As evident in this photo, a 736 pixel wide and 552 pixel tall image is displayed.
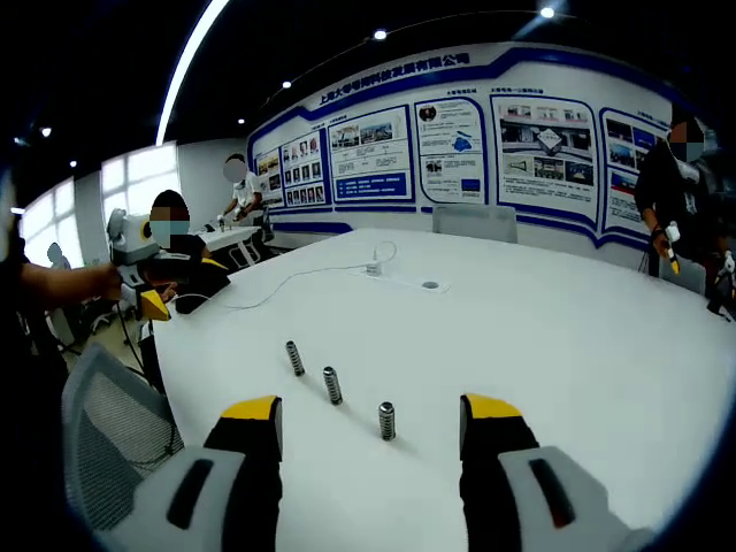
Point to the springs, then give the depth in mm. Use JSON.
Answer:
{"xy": [331, 384], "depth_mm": 273}

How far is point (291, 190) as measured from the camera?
139.40 inches

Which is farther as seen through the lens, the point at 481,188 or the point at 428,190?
the point at 428,190

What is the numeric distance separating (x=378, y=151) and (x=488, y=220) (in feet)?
5.921

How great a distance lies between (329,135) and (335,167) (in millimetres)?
461

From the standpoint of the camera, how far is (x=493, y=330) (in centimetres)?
39.6

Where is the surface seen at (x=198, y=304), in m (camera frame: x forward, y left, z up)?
(0.593, 0.523, -0.059)

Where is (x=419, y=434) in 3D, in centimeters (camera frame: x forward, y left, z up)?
(23.2, -5.3, -16.8)

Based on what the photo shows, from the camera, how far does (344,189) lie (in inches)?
113.27

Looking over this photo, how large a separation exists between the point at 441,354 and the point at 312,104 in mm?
3594

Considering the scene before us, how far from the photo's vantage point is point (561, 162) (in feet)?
4.360

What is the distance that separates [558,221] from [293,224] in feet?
12.195

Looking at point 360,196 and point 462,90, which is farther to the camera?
point 360,196

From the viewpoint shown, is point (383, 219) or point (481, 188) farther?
point (383, 219)

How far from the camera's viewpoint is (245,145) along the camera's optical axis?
391.7 centimetres

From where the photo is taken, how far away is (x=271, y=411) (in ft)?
0.290

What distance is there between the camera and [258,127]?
351.7cm

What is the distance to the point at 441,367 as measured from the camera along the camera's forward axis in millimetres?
330
